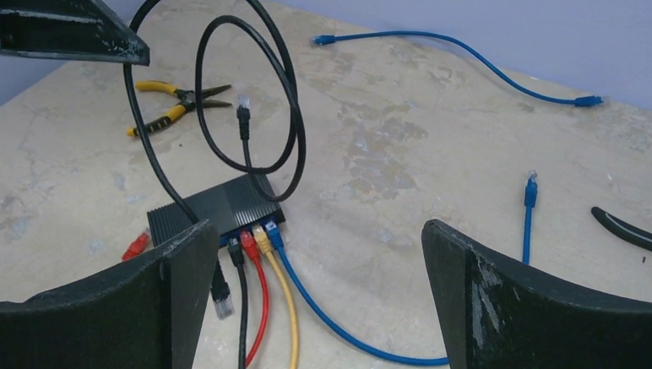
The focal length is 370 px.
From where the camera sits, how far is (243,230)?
39.7 centimetres

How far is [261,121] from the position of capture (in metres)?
0.518

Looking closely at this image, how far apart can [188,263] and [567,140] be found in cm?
50.9

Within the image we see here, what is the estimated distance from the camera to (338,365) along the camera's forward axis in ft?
1.094

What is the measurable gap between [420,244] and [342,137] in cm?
17.8

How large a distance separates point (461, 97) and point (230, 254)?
38.1cm

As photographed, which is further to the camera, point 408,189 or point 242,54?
point 242,54

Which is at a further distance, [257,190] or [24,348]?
[257,190]

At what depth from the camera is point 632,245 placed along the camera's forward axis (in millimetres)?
384

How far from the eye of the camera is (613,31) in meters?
0.457

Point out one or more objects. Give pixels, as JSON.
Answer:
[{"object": "loose red plug", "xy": [136, 245]}]

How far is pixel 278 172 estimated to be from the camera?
44.7 centimetres

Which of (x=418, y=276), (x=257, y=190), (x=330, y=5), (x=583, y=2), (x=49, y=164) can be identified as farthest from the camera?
(x=330, y=5)

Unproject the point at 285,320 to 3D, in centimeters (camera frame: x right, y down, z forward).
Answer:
(-4.0, 13.4, 35.9)

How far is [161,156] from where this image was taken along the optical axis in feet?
1.610

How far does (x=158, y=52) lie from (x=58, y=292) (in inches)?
25.46

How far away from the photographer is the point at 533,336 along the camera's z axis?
7.2cm

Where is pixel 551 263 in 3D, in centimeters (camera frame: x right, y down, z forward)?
(23.4, 8.1, 37.8)
